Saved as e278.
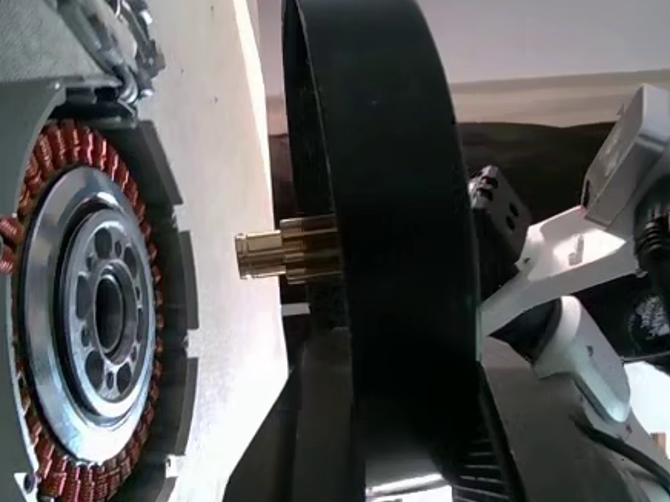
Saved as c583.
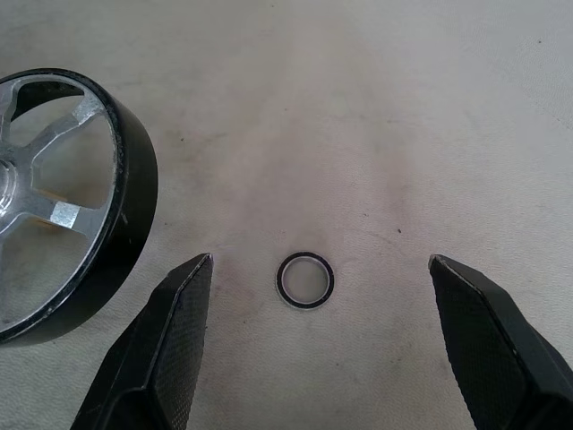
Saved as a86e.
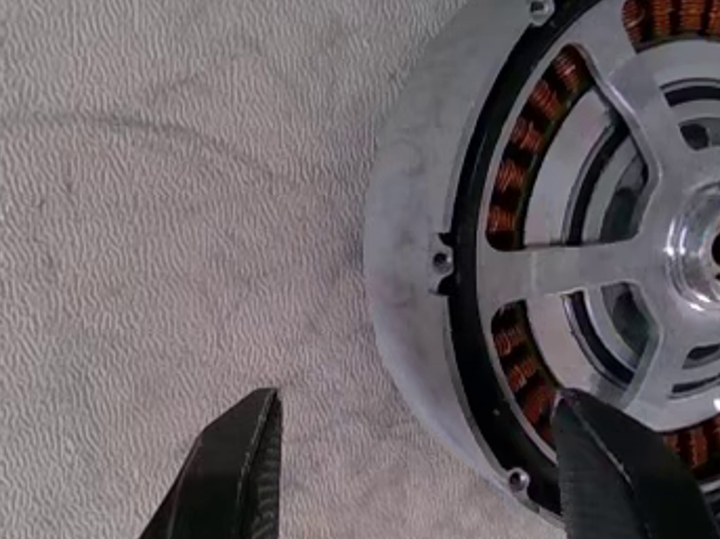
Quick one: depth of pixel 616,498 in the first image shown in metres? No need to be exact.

Estimated at 0.06 m.

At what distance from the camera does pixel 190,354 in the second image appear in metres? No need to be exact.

Approximately 0.08 m.

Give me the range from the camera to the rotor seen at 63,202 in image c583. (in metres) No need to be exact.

About 0.09 m from the camera.

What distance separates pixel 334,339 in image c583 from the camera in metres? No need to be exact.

It's 0.11 m away.

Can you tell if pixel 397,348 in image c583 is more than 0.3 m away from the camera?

no

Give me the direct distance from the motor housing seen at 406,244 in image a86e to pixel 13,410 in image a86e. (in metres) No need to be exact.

Best guess: 0.06 m.

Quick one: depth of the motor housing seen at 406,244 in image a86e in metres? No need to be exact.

It's roughly 0.12 m from the lens.

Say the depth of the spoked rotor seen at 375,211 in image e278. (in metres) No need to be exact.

Its depth is about 0.07 m.

